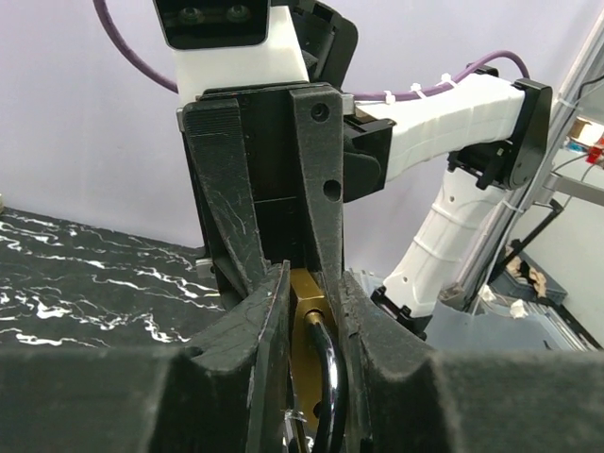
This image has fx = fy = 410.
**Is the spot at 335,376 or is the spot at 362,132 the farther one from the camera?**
spot at 362,132

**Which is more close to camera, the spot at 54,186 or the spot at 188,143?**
spot at 188,143

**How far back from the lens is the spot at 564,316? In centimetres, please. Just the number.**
263

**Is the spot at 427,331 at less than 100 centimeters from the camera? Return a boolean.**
True

